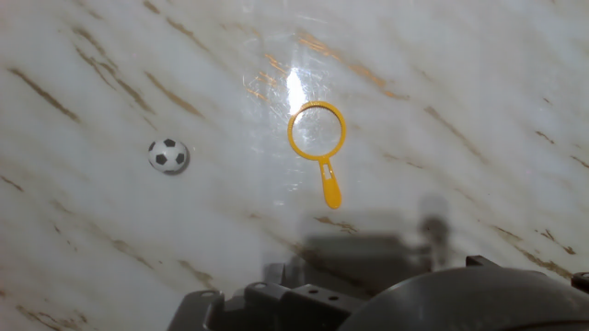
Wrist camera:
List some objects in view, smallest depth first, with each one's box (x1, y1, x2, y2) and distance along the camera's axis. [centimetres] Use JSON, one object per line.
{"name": "small soccer ball", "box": [148, 139, 188, 174], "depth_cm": 39.4}
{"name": "yellow magnifying glass", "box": [287, 101, 346, 209], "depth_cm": 42.8}

